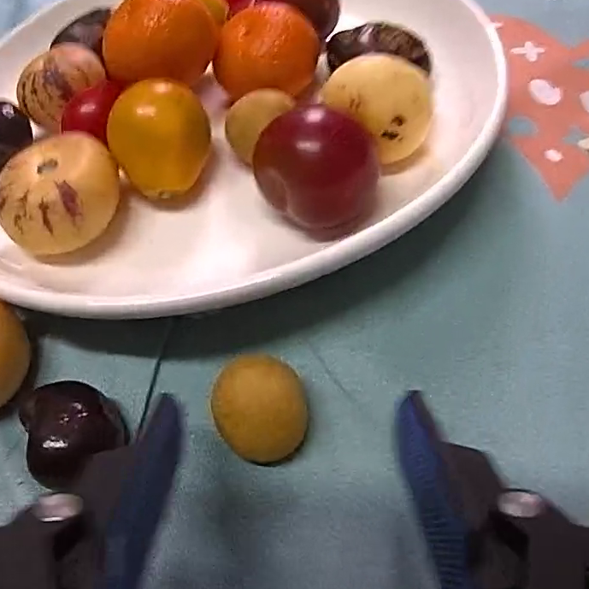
If someone pokes the right side of the tan fruit at (253, 113) from the camera's perspective, does it slide closer or farther with respect to the pale yellow fruit at (381, 90)?
Answer:
farther
Would pulling the pale yellow fruit at (381, 90) toward the tan fruit at (253, 113) mean dragging it to the left in the image?
Answer:
yes
